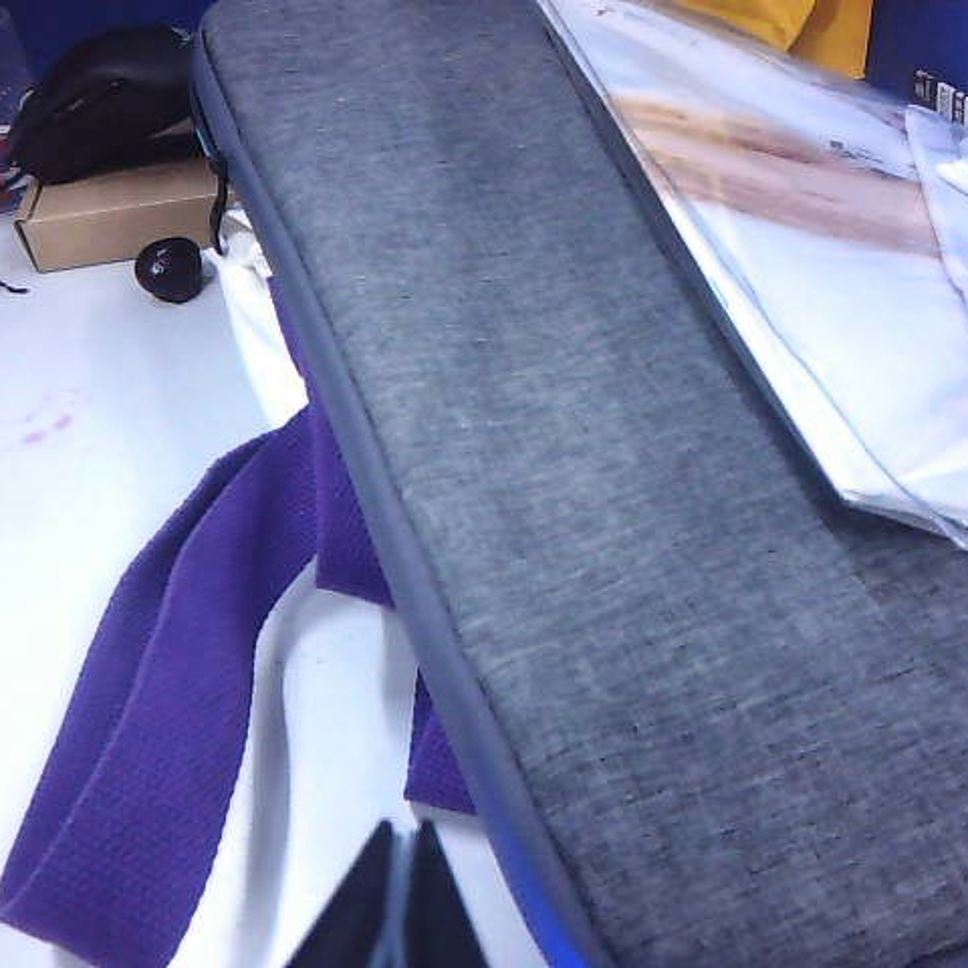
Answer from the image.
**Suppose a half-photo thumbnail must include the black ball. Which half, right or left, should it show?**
Left

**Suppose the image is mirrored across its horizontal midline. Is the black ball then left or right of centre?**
Left

